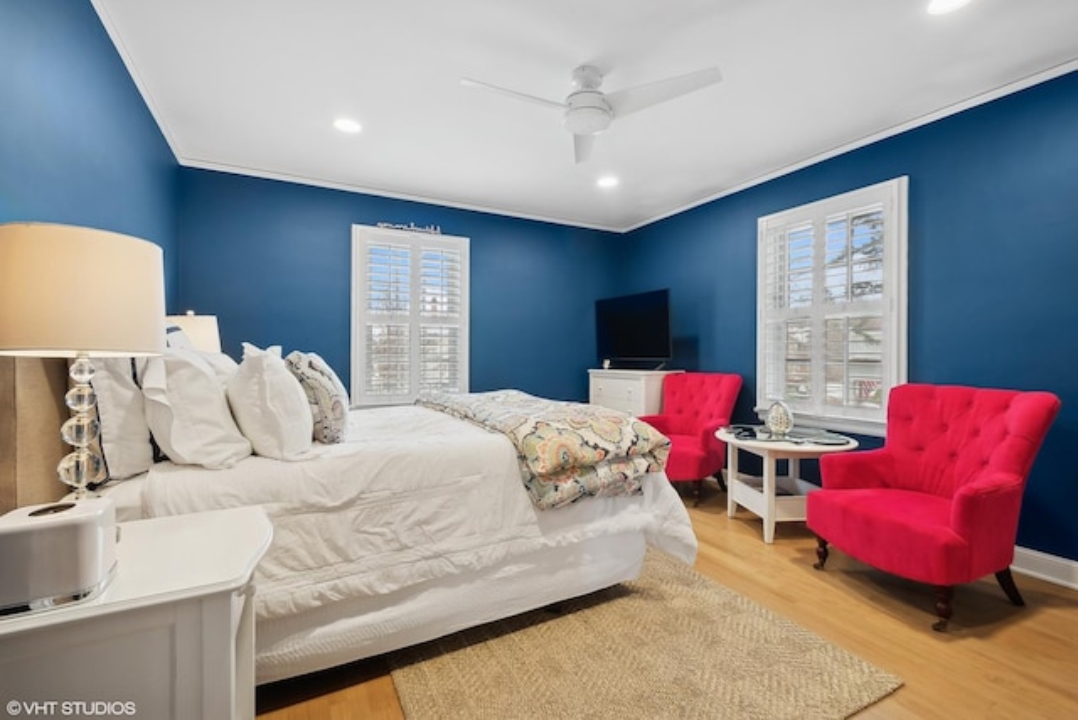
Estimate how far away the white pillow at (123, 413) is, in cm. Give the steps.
Endpoints: (107, 358), (131, 478)
Actual span ~ 38.7 cm
Span in pixels = sqrt((131 - 107)**2 + (478 - 358)**2) = 122 px
Focal length ~ 480 px
Depth = focal length * actual span / span in pixels = 480 * 38.7 / 122 = 152.3 cm
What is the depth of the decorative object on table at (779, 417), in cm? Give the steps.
Endpoints: (779, 400), (779, 438)
Actual span ~ 25.4 cm
Span in pixels = 438 - 400 = 38 px
Depth = focal length * actual span / span in pixels = 480 * 25.4 / 38 = 320.8 cm
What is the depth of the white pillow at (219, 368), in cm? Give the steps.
Endpoints: (202, 351), (227, 383)
Actual span ~ 16.0 cm
Span in pixels = sqrt((227 - 202)**2 + (383 - 351)**2) = 41 px
Depth = focal length * actual span / span in pixels = 480 * 16.0 / 41 = 187.3 cm
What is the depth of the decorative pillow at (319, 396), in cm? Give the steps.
Endpoints: (306, 352), (339, 443)
Actual span ~ 40.2 cm
Span in pixels = sqrt((339 - 306)**2 + (443 - 352)**2) = 97 px
Depth = focal length * actual span / span in pixels = 480 * 40.2 / 97 = 198.9 cm
